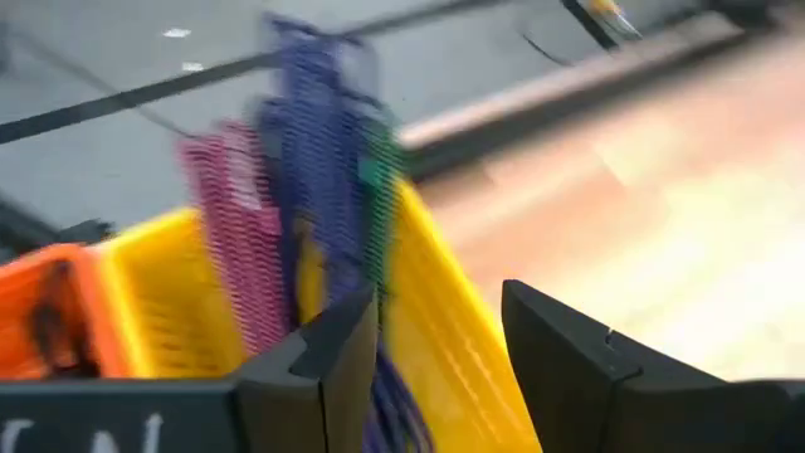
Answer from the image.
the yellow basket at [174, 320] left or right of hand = left
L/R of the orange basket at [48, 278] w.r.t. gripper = left
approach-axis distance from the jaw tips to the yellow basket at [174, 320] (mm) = 45
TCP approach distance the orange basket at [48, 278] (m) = 0.030
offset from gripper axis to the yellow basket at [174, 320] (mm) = 104 left and 35 down
